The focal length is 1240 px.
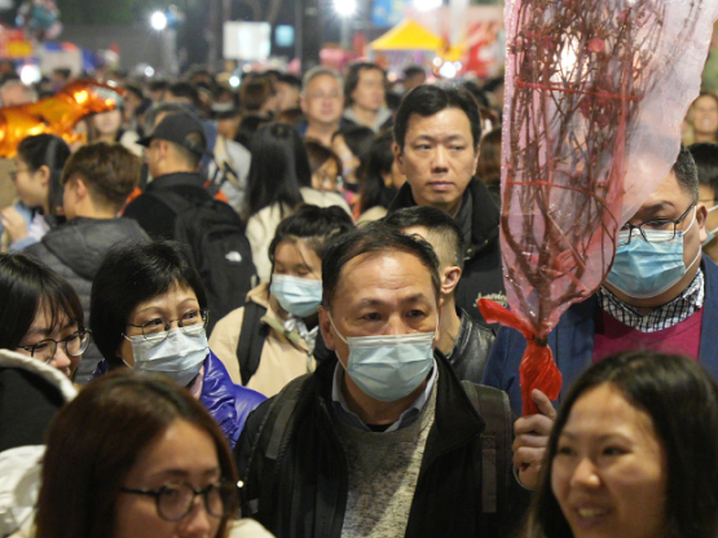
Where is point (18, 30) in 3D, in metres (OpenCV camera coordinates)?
(-12.80, -9.00, 46.91)

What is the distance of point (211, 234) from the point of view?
6.29 m

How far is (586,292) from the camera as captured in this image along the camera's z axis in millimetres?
2791

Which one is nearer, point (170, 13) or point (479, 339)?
point (479, 339)

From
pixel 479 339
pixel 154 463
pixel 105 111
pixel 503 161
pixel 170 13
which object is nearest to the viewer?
pixel 154 463

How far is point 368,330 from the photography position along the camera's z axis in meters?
3.10

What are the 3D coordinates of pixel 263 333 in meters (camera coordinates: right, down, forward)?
(-0.36, 0.24, 4.76)

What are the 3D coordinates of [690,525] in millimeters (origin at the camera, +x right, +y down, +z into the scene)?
(590, 457, 2203)

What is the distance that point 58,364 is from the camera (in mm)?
3694

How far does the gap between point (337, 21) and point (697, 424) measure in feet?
224

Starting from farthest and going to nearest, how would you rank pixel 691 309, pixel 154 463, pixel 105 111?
pixel 105 111 > pixel 691 309 > pixel 154 463

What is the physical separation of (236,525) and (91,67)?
44570 mm

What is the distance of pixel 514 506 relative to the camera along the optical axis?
9.89ft

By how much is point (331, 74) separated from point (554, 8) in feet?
24.2

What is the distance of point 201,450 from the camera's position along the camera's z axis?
7.40 feet

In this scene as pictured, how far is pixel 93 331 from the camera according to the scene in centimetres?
388

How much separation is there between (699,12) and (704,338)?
956 mm

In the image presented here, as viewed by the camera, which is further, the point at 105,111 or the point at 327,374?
the point at 105,111

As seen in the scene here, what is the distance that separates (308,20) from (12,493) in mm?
15047

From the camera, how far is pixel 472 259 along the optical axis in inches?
197

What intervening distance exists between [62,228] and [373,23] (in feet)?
165

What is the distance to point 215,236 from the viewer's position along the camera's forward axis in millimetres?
6292
